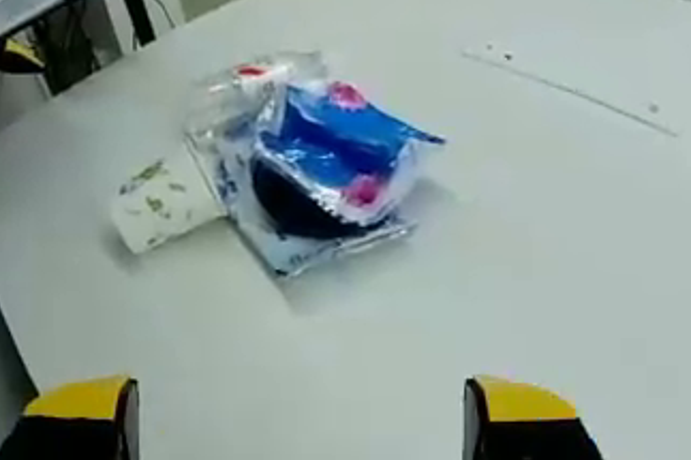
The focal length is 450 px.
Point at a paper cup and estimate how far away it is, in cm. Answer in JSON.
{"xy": [165, 200], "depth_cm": 32.9}
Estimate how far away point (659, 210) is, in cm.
29.2
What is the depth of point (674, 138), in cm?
35.0
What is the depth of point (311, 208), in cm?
33.8
